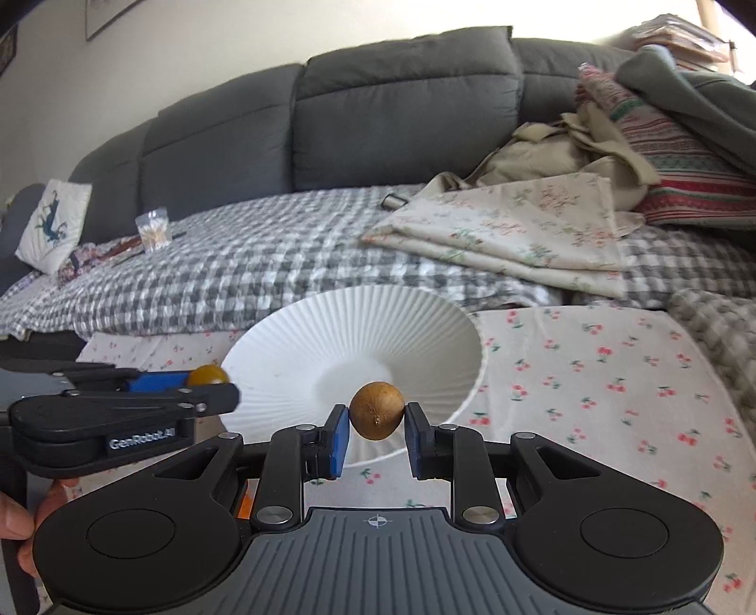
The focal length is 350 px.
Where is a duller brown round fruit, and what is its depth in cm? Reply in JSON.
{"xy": [377, 410], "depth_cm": 13.5}
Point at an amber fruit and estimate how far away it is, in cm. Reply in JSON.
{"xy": [207, 375], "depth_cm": 20.3}
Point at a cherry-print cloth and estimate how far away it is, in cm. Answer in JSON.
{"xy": [591, 379], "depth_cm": 24.9}
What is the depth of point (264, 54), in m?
0.870
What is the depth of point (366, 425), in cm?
13.5
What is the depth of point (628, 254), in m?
0.330
